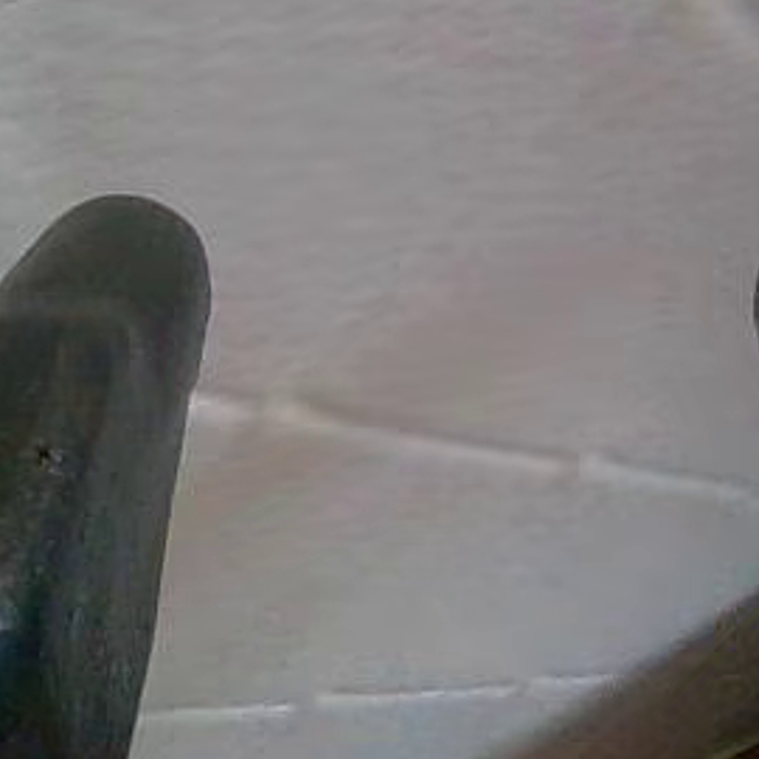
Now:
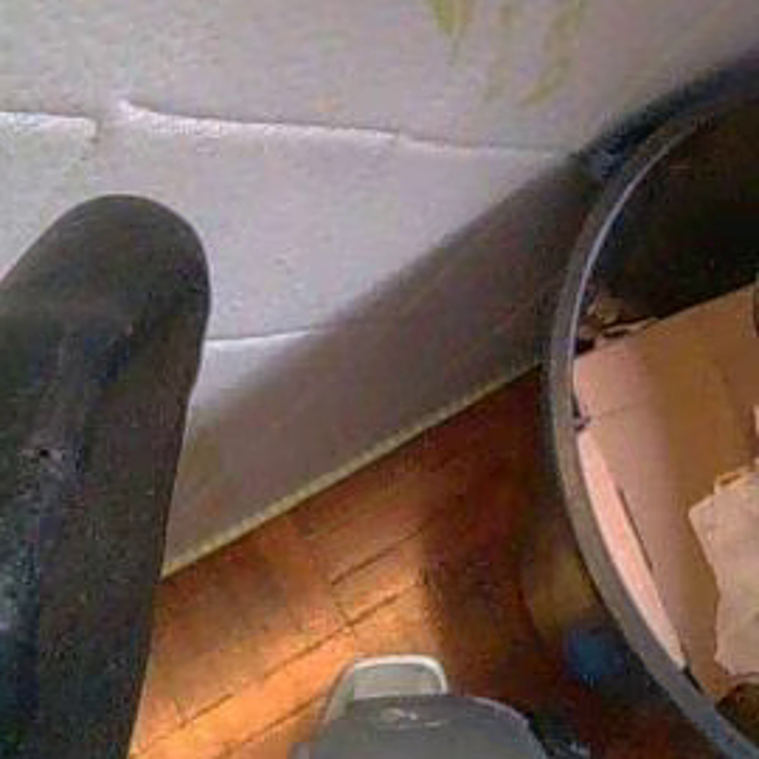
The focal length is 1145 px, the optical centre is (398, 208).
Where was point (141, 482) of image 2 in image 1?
on the gripper
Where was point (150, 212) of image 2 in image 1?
on the gripper
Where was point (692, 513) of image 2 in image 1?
out of view
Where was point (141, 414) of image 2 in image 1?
on the gripper
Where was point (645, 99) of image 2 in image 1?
out of view
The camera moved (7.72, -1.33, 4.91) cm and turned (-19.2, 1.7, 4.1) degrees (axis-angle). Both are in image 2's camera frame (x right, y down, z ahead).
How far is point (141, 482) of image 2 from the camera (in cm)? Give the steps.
Match in image 1: it moves with the camera, so can't triangulate
Estimated depth: about 8.1 cm
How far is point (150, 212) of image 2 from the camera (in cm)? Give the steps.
Match in image 1: it moves with the camera, so can't triangulate
Estimated depth: about 9.7 cm
